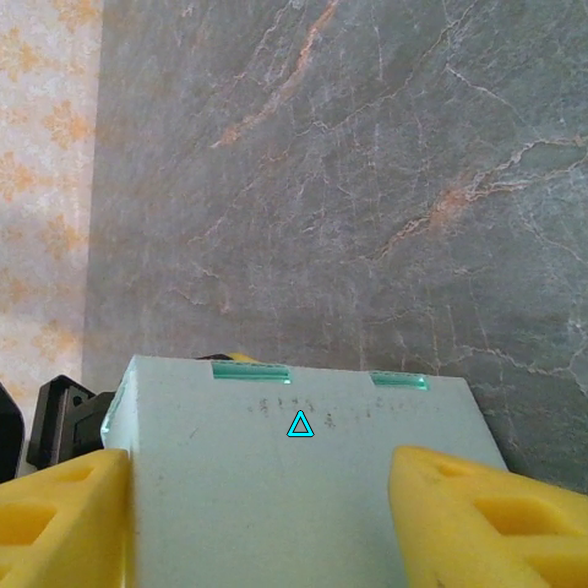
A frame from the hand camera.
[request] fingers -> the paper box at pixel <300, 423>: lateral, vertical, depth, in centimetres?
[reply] Right 0.8 centimeters / up 0.3 centimeters / forward 1.0 centimeters
